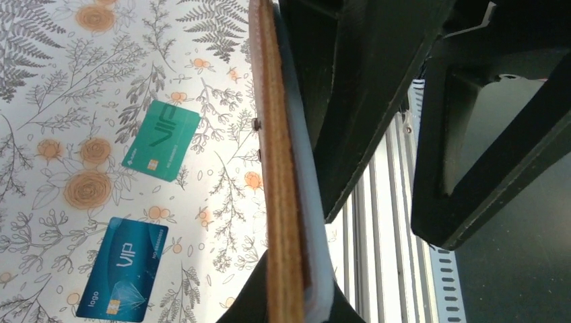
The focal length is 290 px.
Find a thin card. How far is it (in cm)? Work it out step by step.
Pixel: (114, 302)
Opposite edges: (94, 263), (153, 280)
Span in the image = √((153 - 94)² + (280 - 263)²) = 61 px
True span ≈ 5.4 cm
Depth = focal length · true span / span in the image = 290 · 5.4 / 61 = 25.7 cm
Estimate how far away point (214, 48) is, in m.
0.383
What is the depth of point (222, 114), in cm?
35.1
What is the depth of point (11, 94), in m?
0.289
